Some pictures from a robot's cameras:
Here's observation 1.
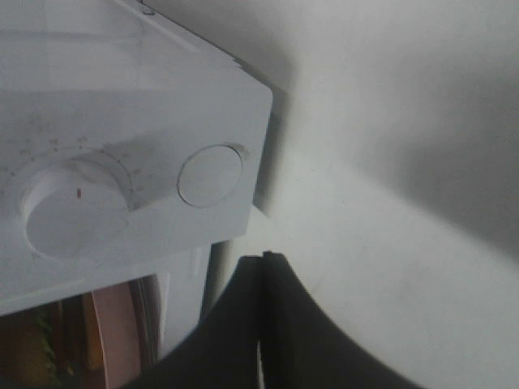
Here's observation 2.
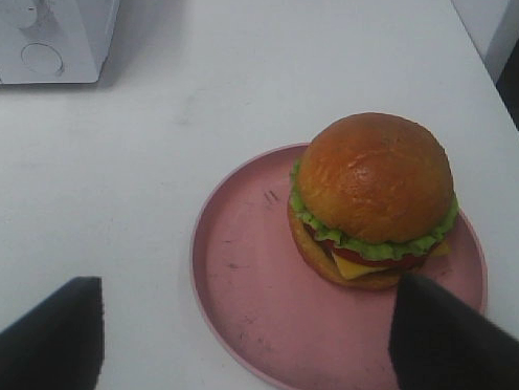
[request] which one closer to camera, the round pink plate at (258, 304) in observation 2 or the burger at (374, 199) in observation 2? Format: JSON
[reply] {"result": "burger"}
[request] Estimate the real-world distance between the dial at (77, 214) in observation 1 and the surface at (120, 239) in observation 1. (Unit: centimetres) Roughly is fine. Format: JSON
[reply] {"result_cm": 4}
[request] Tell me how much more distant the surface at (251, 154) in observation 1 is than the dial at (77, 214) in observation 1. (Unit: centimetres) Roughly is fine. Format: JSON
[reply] {"result_cm": 6}
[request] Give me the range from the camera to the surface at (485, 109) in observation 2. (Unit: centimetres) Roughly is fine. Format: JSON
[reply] {"result_cm": 52}
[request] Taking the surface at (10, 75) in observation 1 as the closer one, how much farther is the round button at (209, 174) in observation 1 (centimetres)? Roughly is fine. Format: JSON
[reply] {"result_cm": 5}
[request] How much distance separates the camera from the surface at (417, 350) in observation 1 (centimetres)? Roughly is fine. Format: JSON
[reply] {"result_cm": 17}
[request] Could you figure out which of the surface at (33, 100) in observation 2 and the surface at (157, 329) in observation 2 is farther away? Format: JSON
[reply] {"result": "surface at (33, 100) in observation 2"}
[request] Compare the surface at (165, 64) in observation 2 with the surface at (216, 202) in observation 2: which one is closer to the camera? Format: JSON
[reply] {"result": "surface at (216, 202) in observation 2"}
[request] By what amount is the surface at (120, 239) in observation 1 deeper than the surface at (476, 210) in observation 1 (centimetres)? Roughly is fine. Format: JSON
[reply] {"result_cm": 5}
